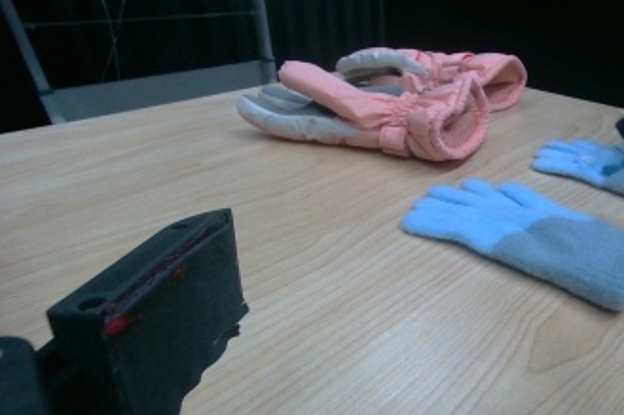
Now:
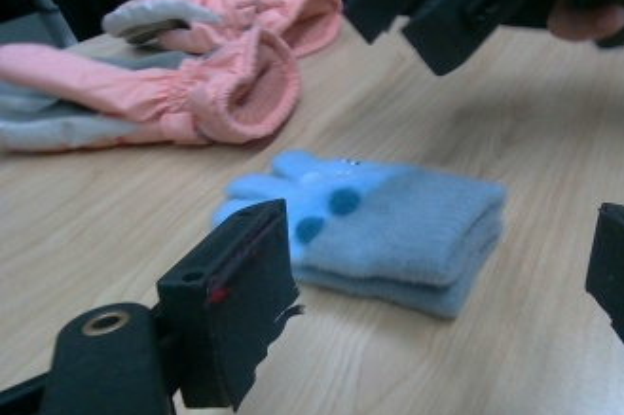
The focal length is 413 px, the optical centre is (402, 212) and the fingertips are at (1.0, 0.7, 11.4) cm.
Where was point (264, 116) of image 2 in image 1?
[459, 144]
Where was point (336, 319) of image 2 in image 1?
[517, 296]
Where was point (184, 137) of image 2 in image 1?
[394, 146]
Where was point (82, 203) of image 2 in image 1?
[311, 176]
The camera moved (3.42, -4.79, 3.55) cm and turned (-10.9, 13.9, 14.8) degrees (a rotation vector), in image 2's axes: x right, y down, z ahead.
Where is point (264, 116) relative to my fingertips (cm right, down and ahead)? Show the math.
In image 1: (459, 144)
Lens distortion: small
With the camera's turn undone = (459, 144) rotated by (10.9, -13.9, -14.8) degrees = (328, 60)
Parallax in x = 328 - 264 = 64 px
Pixels from centre = 328 - 402 = -74 px
Depth = (focal length · move right - pixels from centre · move ahead) / parallax = (413 · 3.42 - (-74) · 3.55) / 64 = (1412.46 - (-262.7)) / 64 = 1675.16 / 64 = 26.2 cm
Right of the camera = (x - centre x) · depth / focal length = (264 - 402) · 26.2 / 413 = -8.8 cm
Down from the camera = (y - centre y) · depth / focal length = (116 - 212) · 26.2 / 413 = -6.1 cm
Offset = (right, down, depth) - fingertips = (-8.8, -6.1, 26.2) - (1.0, 0.7, 11.4) = (-9.8, -6.8, 14.8) cm
Between the fingers? no
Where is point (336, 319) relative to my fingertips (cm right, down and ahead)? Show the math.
In image 1: (517, 296)
Lens distortion: small
With the camera's turn undone = (517, 296) rotated by (10.9, -13.9, -14.8) degrees = (421, 197)
Parallax in y = 197 - 319 = -122 px
Pixels from centre = 197 - 212 = -15 px
Depth = (focal length · move down - pixels from centre · move ahead) / parallax = (413 · (-4.79) - (-15) · 3.55) / (-122) = (-1978.27 - (-53.25)) / (-122) = -1925.02 / (-122) = 15.8 cm
Right of the camera = (x - centre x) · depth / focal length = (336 - 402) · 15.8 / 413 = -2.5 cm
Down from the camera = (y - centre y) · depth / focal length = (319 - 212) · 15.8 / 413 = 4.1 cm
Offset = (right, down, depth) - fingertips = (-2.5, 4.1, 15.8) - (1.0, 0.7, 11.4) = (-3.5, 3.4, 4.4) cm
Between the fingers? no
